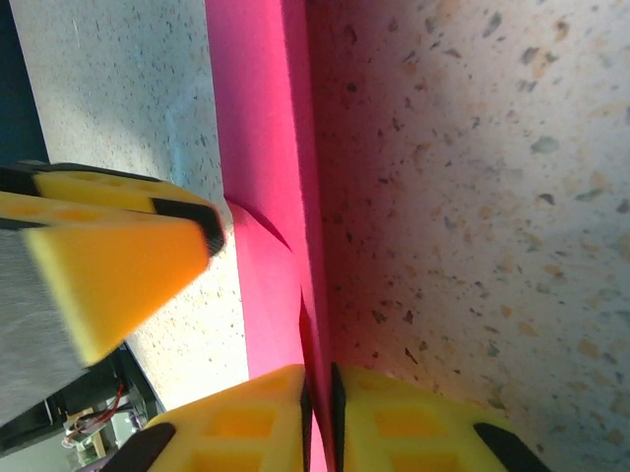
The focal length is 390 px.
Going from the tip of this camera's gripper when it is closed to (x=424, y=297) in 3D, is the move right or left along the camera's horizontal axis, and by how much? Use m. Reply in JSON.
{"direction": "right", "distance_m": 0.022}

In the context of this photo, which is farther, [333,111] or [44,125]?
[44,125]

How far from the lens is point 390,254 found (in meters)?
0.09

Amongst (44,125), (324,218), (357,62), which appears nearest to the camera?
(357,62)

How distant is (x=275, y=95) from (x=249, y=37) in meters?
0.02

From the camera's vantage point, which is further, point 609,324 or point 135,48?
point 135,48

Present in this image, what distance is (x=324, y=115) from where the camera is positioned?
0.308 feet

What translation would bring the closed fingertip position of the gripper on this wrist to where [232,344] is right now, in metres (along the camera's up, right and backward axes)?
(-0.014, -0.040, -0.085)

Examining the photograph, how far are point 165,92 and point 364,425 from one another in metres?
0.16

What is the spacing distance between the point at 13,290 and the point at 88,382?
386 millimetres

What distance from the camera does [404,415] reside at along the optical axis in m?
0.07

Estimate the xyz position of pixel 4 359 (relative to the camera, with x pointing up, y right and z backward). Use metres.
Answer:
(-0.028, -0.072, -0.088)

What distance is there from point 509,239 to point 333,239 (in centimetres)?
4.7

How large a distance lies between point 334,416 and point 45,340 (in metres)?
0.07

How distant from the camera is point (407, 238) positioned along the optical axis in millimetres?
84

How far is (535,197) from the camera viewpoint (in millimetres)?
61

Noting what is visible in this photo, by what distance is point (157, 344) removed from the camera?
300mm

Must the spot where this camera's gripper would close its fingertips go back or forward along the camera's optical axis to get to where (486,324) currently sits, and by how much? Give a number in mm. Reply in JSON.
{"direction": "back", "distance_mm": 19}

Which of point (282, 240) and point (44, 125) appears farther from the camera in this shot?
point (44, 125)

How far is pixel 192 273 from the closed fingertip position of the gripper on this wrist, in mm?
46

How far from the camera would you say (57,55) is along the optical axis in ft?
1.08

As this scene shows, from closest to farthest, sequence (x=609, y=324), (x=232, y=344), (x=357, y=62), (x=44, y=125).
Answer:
1. (x=609, y=324)
2. (x=357, y=62)
3. (x=232, y=344)
4. (x=44, y=125)

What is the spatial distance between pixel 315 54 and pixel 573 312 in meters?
0.07

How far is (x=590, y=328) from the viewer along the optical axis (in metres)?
0.06

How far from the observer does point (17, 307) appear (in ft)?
0.28

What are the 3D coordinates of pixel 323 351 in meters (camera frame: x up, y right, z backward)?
(-0.024, 0.001, -0.082)

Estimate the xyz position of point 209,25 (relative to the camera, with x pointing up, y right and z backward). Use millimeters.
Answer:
(68, -34, -121)
